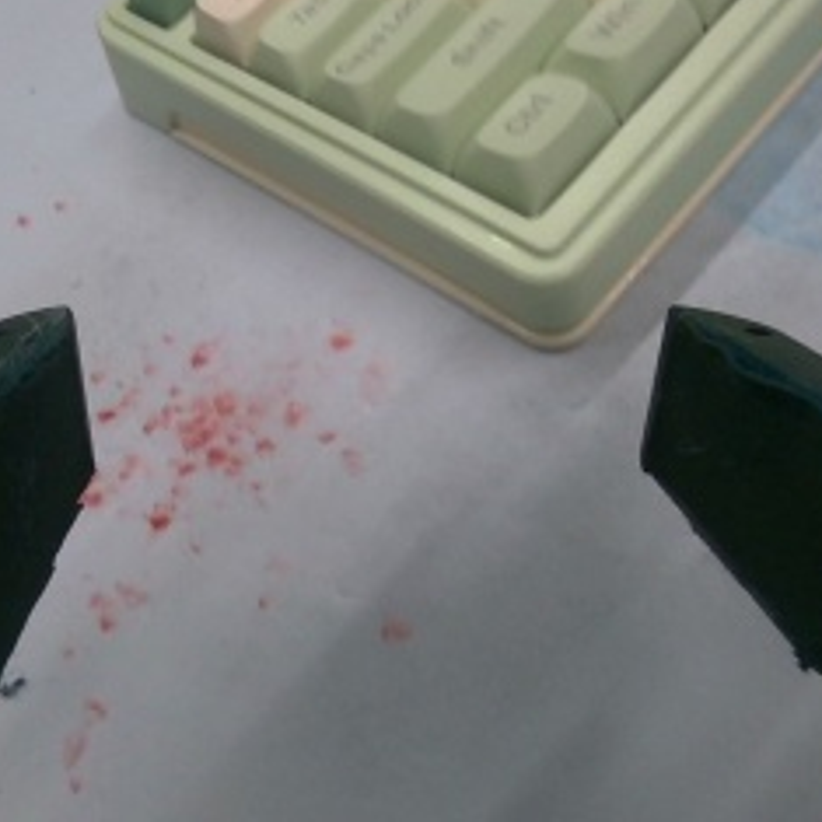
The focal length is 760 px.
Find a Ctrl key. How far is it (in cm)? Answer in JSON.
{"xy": [554, 124], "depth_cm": 12.1}
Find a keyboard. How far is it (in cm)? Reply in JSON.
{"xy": [501, 124], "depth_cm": 12.5}
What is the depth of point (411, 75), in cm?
14.1
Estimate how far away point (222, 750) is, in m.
0.125
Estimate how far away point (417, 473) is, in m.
0.134
